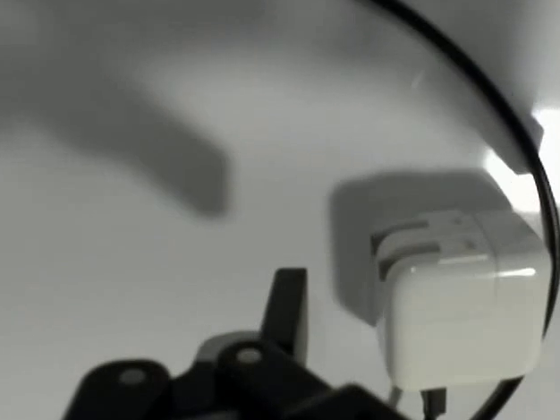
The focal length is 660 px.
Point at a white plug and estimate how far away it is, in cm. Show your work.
Location: (462, 274)
Endpoints: (454, 211), (473, 382)
Apparent size = √((473 - 454)² + (382 - 211)²) = 172 px
Physical size ≈ 5.0 cm
Depth = focal length · physical size / apparent size = 660 · 5.0 / 172 = 19.2 cm
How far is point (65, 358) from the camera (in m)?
0.202
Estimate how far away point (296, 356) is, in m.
0.127
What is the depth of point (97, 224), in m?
0.184
